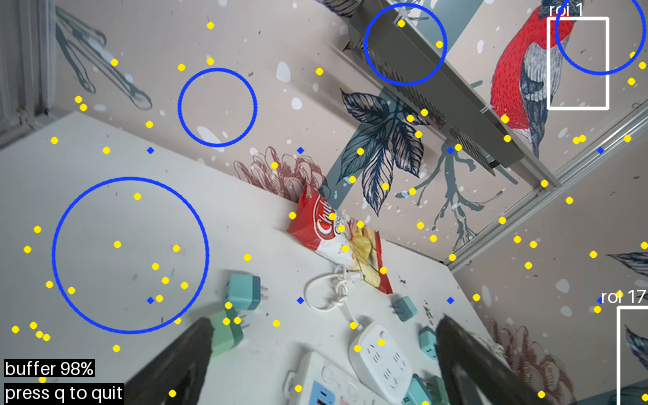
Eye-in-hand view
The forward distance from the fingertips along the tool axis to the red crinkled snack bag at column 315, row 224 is 34 cm.
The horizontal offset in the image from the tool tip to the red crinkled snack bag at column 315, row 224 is 1 cm left.
